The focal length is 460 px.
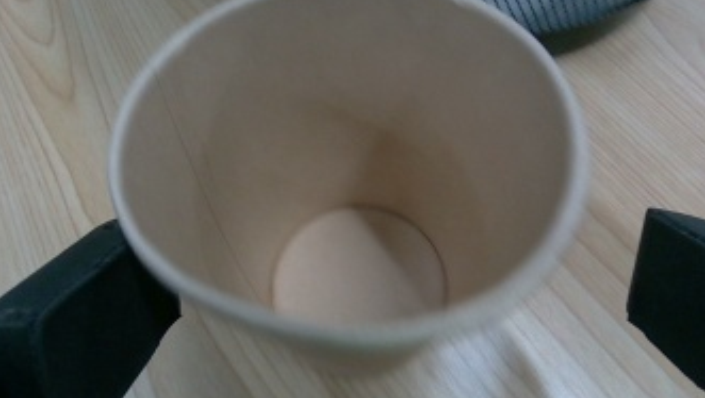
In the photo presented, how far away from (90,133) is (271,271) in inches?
3.87

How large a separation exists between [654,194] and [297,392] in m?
0.13

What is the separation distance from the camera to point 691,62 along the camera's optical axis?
18.5 centimetres

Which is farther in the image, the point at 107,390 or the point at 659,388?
the point at 659,388

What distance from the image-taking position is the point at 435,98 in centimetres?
10.6

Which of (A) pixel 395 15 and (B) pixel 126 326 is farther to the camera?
(A) pixel 395 15

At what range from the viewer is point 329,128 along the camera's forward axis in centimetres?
13.1

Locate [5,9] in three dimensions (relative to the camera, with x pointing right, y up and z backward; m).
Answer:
(-0.167, 0.092, -0.223)

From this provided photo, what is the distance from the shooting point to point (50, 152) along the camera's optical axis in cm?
17.8

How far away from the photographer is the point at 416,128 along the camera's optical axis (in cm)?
11.4

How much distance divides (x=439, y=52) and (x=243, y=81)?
4.5 cm

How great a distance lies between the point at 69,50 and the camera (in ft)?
0.68

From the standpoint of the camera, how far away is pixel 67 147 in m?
0.18

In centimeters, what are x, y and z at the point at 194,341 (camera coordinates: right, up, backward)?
(-4.7, -4.2, -13.8)

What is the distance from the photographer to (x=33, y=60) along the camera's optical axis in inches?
8.04

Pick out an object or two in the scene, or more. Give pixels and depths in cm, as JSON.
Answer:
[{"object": "cup", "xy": [352, 154], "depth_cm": 13.9}]

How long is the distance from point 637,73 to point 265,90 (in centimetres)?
15.7

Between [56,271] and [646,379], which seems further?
[646,379]
